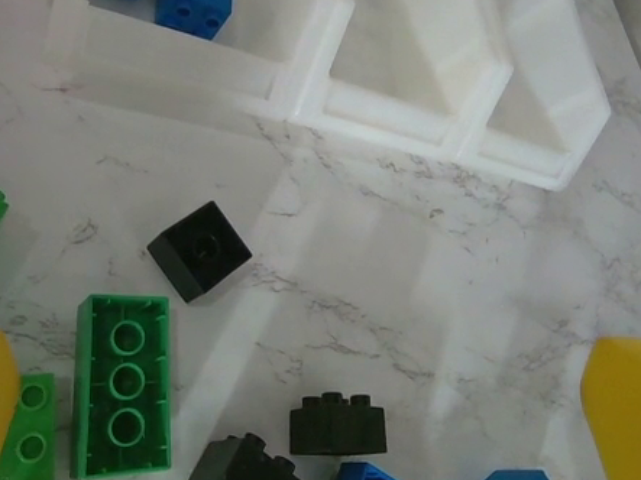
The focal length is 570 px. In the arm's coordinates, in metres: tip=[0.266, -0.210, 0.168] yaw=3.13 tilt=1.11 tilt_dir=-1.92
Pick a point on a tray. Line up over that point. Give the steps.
Tray: pixel (317, 58)
Going straight down, the gripper lands at: (83, 424)
Offset right in the image ≈ 0.073 m
Offset up in the image ≈ 0.173 m
Image right, in the arm's axes = (cos(yaw), sin(yaw)) = (cos(3.13), sin(3.13)) = (-1.000, 0.012)
Image up, in the arm's axes = (-sin(yaw), cos(yaw)) = (-0.012, -1.000)
Move = offset right · image right + offset up · image up = 0.073 · (-1.000, 0.012) + 0.173 · (-0.012, -1.000) = (-0.075, -0.172) m
Goal = tip + move = (0.266, -0.210) + (-0.075, -0.172) = (0.191, -0.382) m
Length of the move = √((-0.075)² + (-0.172)²) = 0.188 m
Already lined up (within 0.02 m)? 0.188 ≥ 0.02, so no
